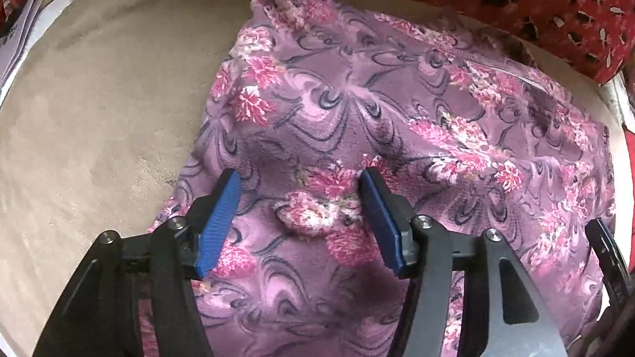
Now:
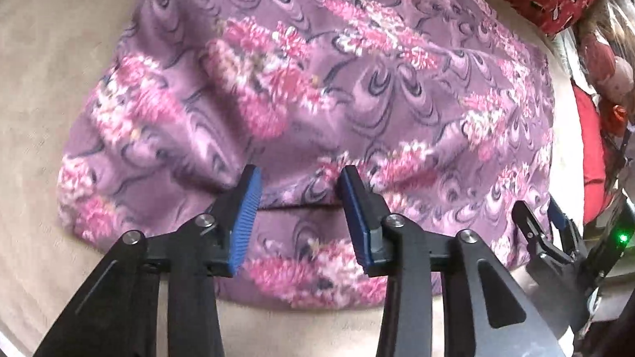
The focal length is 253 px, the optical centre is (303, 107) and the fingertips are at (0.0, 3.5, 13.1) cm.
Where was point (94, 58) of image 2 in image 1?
[146, 173]
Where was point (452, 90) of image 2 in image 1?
[533, 211]
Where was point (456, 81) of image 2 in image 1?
[532, 200]
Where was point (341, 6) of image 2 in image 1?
[427, 131]
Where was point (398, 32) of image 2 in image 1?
[485, 151]
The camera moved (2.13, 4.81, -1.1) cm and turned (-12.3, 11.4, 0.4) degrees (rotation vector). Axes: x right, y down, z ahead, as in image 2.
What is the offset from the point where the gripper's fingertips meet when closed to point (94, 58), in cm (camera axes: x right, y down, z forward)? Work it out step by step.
In image 1: (146, 173)
Lens distortion: too large to triangulate
Depth ≈ 12.5 cm
Right of the camera ≈ -14.1 cm
Down from the camera ≈ -3.3 cm
Offset = (right, down, depth) − fingertips = (-14.1, -3.3, 12.5) − (0.0, 3.5, 13.1) = (-14.1, -6.8, -0.6) cm
Between the fingers? no
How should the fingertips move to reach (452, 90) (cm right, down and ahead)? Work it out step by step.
In image 1: (533, 211)
Lens distortion: too large to triangulate
Depth ≈ 14.3 cm
Right of the camera ≈ 9.6 cm
Down from the camera ≈ -1.1 cm
Offset = (right, down, depth) − fingertips = (9.6, -1.1, 14.3) − (0.0, 3.5, 13.1) = (9.6, -4.6, 1.2) cm
Between the fingers? no
